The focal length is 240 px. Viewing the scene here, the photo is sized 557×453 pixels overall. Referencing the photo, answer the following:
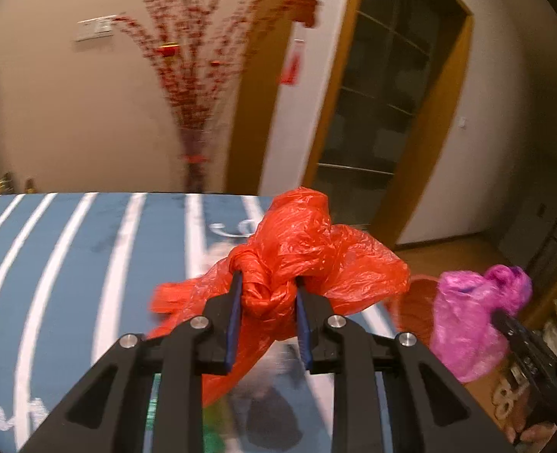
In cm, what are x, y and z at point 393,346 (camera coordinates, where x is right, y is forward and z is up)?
(4.0, 6.6, -4.1)

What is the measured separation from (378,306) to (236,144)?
2.627 feet

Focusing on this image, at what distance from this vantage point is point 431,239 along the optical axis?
6.835ft

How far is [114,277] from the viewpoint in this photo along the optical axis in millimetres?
294

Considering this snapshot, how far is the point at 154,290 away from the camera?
30.3cm

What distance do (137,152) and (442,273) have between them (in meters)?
2.441

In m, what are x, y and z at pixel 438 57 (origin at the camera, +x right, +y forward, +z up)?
(1.187, 1.072, 1.205)

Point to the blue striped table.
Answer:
(58,269)

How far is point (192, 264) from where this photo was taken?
36.2 cm

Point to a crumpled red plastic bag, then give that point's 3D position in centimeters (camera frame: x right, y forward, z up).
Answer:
(293, 246), at (0.7, 11.6, -1.0)

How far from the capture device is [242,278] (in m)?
0.108

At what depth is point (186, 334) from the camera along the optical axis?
0.067 meters

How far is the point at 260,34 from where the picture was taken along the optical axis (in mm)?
651

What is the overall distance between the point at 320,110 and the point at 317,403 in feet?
3.339

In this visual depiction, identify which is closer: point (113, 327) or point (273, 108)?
point (113, 327)

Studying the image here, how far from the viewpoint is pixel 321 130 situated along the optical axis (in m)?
0.993

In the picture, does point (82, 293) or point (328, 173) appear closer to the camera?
point (82, 293)

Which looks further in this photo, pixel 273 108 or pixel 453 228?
pixel 453 228

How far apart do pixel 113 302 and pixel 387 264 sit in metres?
0.336
